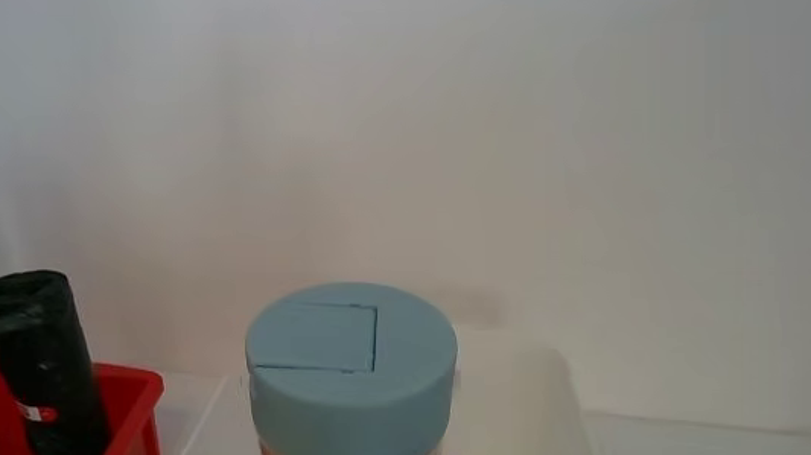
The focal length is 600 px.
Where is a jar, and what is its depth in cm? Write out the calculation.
Position in the image: (350, 359)
Edge pixels: (260, 447), (438, 447)
Size in pixels = 438 - 260 = 178 px
Physical size ~ 3.8 cm
Depth = focal length * physical size / size in pixels = 600 * 3.8 / 178 = 12.8 cm
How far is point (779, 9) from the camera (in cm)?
32.5
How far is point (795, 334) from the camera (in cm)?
42.9
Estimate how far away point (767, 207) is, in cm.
38.4
